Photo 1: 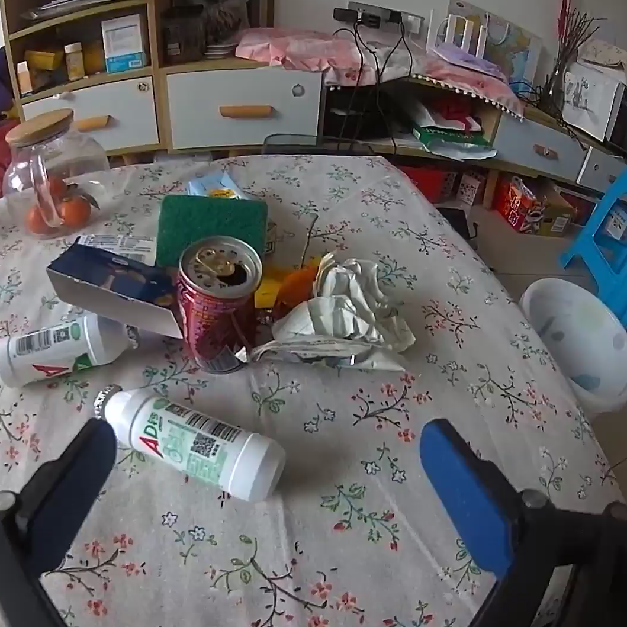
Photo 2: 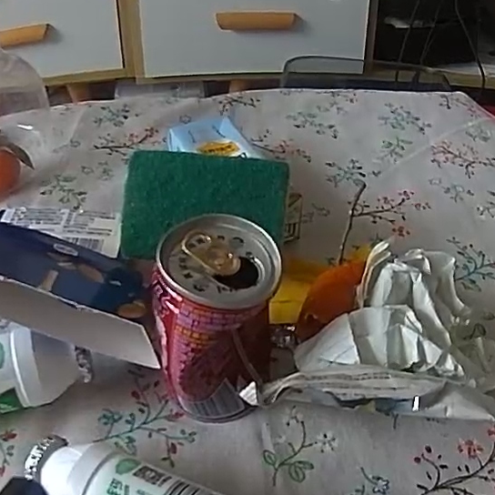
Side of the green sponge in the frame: left.
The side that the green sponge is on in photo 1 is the left.
